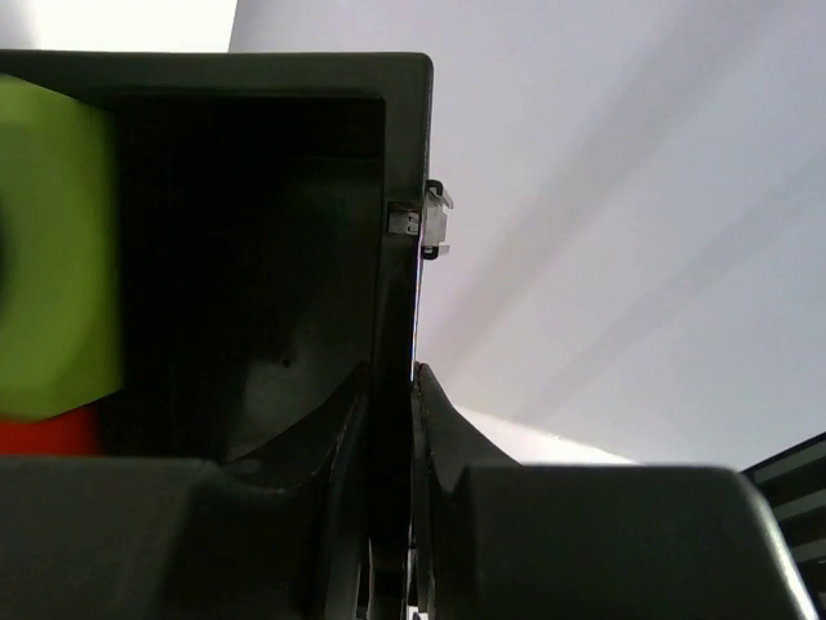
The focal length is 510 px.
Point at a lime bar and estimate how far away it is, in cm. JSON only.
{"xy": [58, 309], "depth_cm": 12.8}
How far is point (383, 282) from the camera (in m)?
0.114
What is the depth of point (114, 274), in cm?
14.8
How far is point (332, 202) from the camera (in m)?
0.177
